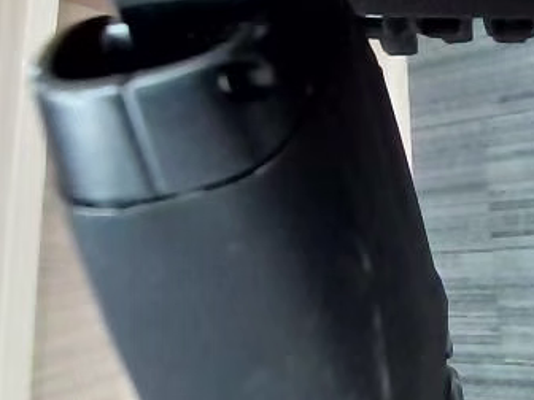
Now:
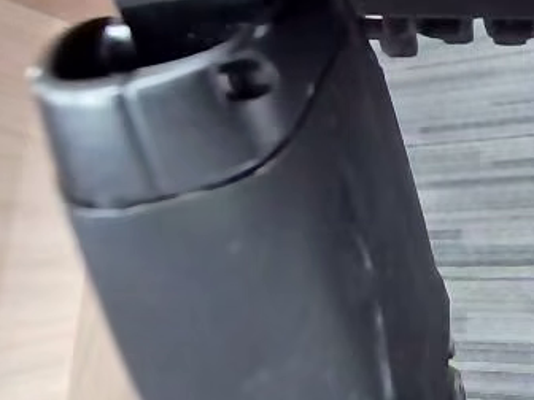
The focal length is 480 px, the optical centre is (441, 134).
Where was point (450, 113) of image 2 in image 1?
[528, 80]
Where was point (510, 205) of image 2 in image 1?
out of view
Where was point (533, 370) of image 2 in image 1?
out of view
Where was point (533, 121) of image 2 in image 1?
out of view
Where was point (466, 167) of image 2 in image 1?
out of view
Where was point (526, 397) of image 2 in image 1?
out of view
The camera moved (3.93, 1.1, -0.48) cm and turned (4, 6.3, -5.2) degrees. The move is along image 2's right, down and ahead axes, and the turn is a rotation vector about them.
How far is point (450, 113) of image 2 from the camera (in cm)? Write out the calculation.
Same point in image 1: (528, 80)
Lens distortion: small
With the camera's turn undone = (528, 80) rotated by (-4, -6.3, 5.2) degrees = (477, 120)
Parallax in x = 477 − 450 = 27 px
Pixels from centre = 477 − 441 = 36 px
Depth = (focal length × move right − pixels from centre × move ahead) ÷ parallax = (480 × 3.93 − 36 × (-0.48)) ÷ 27 = (1886.4 − (-17.28)) ÷ 27 = 1903.68 ÷ 27 = 70.5 cm
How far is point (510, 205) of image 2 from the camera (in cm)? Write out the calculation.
Same point in image 1: out of view, so can't triangulate
Estimated depth ≈ 63.7 cm
